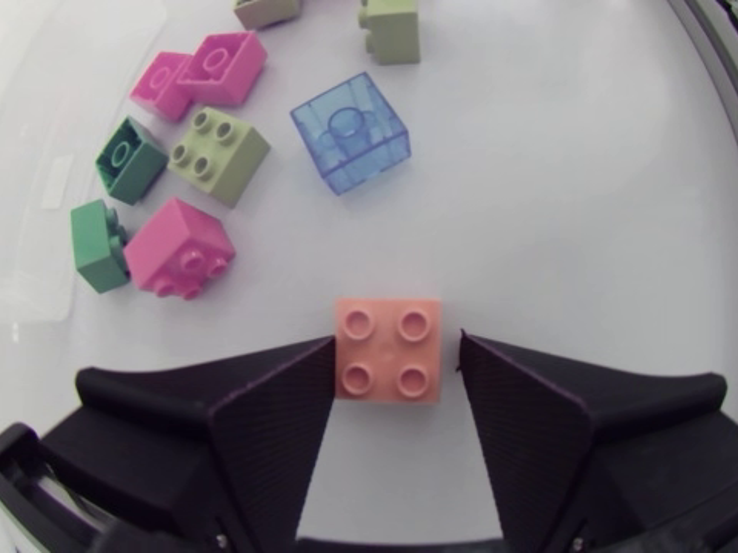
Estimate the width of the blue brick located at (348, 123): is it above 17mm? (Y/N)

Y

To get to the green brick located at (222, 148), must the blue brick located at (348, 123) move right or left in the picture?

Left

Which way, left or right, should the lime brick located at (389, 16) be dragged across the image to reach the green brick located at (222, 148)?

Left

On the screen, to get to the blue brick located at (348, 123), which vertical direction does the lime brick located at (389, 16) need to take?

Down

